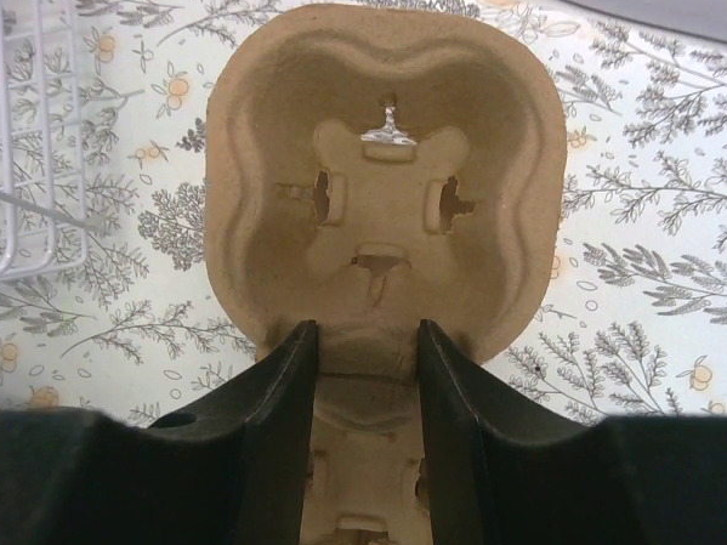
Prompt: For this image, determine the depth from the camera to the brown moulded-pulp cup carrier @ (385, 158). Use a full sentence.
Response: The range from the camera to the brown moulded-pulp cup carrier @ (385, 158) is 17.4 centimetres.

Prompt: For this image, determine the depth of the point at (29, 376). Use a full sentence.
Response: The range from the camera to the point at (29, 376) is 29.4 centimetres.

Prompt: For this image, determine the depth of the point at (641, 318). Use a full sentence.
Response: The range from the camera to the point at (641, 318) is 26.1 centimetres.

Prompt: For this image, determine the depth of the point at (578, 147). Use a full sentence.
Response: The range from the camera to the point at (578, 147) is 27.2 centimetres.

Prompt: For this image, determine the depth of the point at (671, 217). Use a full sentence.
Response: The range from the camera to the point at (671, 217) is 26.4 centimetres.

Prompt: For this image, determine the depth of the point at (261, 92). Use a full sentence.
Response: The range from the camera to the point at (261, 92) is 14.1 centimetres.

